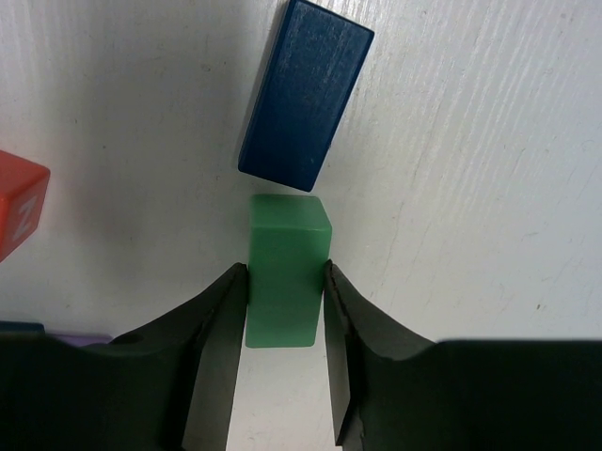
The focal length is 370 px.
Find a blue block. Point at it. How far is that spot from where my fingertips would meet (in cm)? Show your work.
Where the fingertips would meet: pixel (285, 272), depth: about 14.9 cm
Blue block: pixel (321, 49), depth: about 12.0 cm
Ahead = object depth - fingertip depth = 12.0 - 14.9 = -2.9 cm
Right of the fingertips: about 1.3 cm
Down from the fingertips: about -7.6 cm
Distance = sqrt(ahead^2 + right^2 + down^2) = sqrt((-2.9)^2 + 1.3^2 + (-7.6)^2) = 8.2 cm
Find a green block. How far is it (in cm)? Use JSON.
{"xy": [292, 229], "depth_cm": 13.1}
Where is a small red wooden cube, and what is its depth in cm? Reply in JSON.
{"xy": [23, 178], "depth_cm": 12.6}
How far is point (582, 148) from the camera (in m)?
0.165
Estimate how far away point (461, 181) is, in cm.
16.5
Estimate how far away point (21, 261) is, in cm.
15.5
